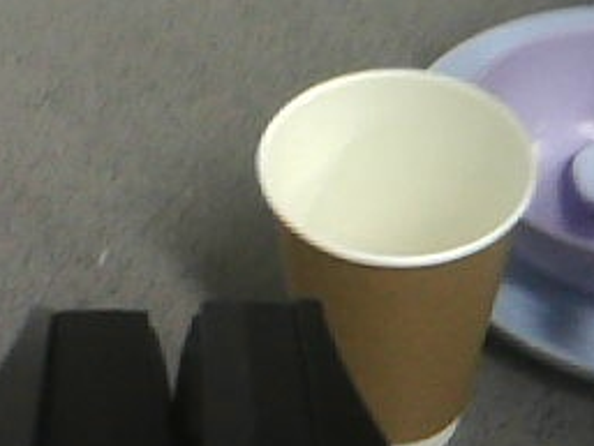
I'm trying to tell which is farther from the camera, the spot at 528,45 or the spot at 199,45.
[A] the spot at 528,45
[B] the spot at 199,45
Answer: B
I want to know how far the spot at 347,51 is from the camera.
[A] 0.96 m
[B] 0.62 m
[C] 0.40 m
Answer: B
Guess how far the spot at 144,10 is from the lens.
[A] 0.37 m
[B] 0.65 m
Answer: B
is the camera less than 0.3 m away from the spot at 109,257
[A] Yes
[B] No
Answer: B
Can you tell if the spot at 197,357 is closer to the camera than the spot at 401,28?
[A] Yes
[B] No
Answer: A
Can you estimate how far the spot at 109,257 is from the spot at 197,357?
[A] 0.26 m
[B] 0.42 m
[C] 0.69 m
Answer: B
